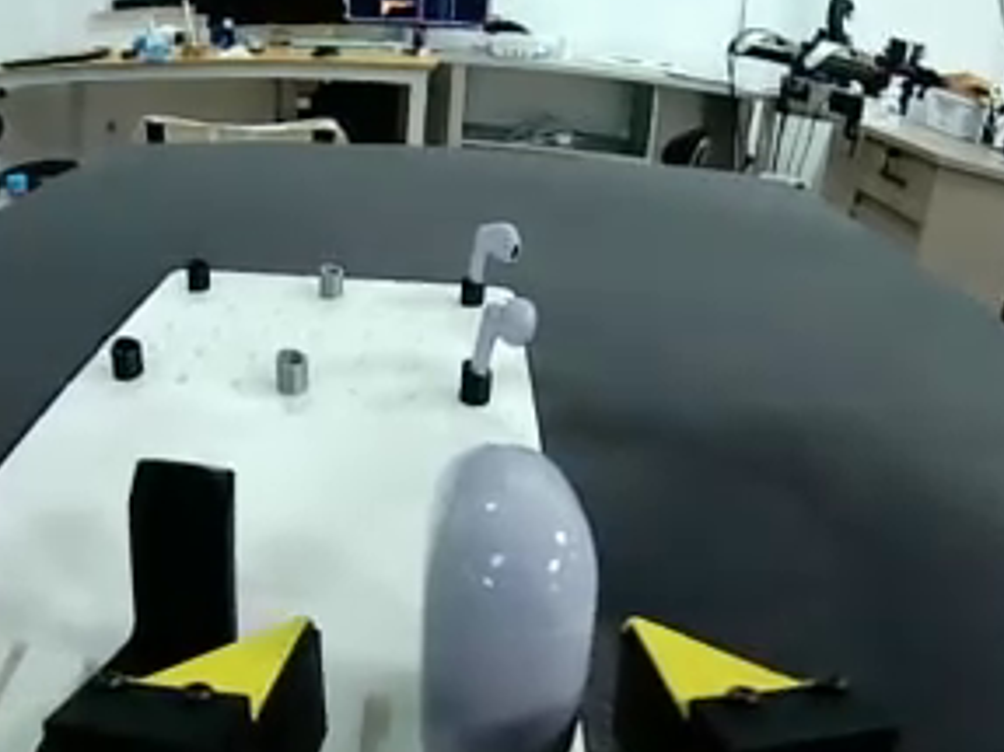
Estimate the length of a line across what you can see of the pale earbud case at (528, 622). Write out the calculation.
True span ≈ 2.3 cm
Edge pixels: (423, 615), (594, 628)
Span in pixels = √((594 − 423)² + (628 − 615)²) = 171 px
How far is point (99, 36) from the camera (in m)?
2.65
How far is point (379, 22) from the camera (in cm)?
238.4
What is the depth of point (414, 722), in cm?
12.9
